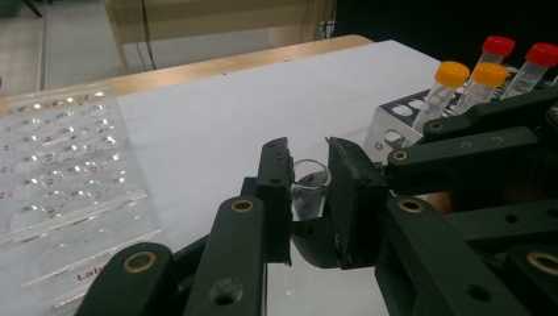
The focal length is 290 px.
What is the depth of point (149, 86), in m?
0.44
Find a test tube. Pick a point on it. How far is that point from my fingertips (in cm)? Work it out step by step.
Where the fingertips would meet: at (304, 174), depth ~ 11.2 cm
Test tube: at (541, 57), depth ~ 22.7 cm
Ahead = object depth - fingertip depth = 22.7 - 11.2 = 11.5 cm
Right of the fingertips ~ 20.0 cm
Down from the fingertips ~ -8.7 cm
Straight-line distance = sqrt(ahead**2 + right**2 + down**2) = sqrt(11.5**2 + 20.0**2 + (-8.7)**2) = 24.7 cm
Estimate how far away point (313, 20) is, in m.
1.73
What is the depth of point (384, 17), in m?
1.28
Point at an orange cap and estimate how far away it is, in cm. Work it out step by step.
Position in the image: (452, 74)
Edges: (439, 67), (464, 80)
Size in pixels = sqrt((464 - 439)**2 + (80 - 67)**2) = 28 px
True size ~ 2.0 cm
Depth = focal length * true size / size in pixels = 290 * 2.0 / 28 = 20.7 cm
